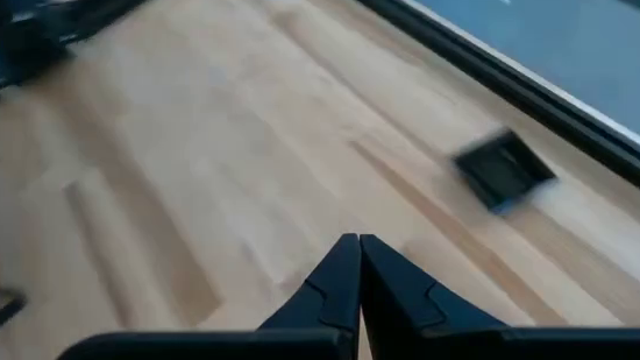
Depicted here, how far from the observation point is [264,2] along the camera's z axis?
49.9 cm

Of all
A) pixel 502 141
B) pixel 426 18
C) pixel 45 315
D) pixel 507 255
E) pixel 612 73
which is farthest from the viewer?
pixel 612 73

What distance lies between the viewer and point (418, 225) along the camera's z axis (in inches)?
12.63

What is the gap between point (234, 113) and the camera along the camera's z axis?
42.1 centimetres

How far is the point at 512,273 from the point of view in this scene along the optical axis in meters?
0.288

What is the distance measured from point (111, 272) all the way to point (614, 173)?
0.458 m

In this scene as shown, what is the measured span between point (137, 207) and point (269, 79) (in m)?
0.198

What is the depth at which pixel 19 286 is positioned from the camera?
373mm

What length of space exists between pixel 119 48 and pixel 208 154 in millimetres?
247

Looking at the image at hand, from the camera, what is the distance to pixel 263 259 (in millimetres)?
335

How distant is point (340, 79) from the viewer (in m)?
0.412

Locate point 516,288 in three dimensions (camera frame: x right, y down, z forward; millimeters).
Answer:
(150, 83, 283)

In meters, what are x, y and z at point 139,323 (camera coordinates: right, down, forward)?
(-0.159, 0.126, 0.330)

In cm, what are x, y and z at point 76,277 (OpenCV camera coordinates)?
(-23.6, 9.5, 36.5)

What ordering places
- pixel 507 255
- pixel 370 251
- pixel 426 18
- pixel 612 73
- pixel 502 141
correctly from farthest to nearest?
pixel 612 73, pixel 426 18, pixel 502 141, pixel 507 255, pixel 370 251

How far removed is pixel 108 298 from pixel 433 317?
0.368 meters

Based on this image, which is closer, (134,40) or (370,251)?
(370,251)

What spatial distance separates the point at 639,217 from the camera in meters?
0.287

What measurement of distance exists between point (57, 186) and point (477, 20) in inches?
64.62

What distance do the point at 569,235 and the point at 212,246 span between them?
0.303 metres

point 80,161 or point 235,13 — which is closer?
point 80,161

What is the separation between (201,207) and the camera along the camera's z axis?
0.373 metres
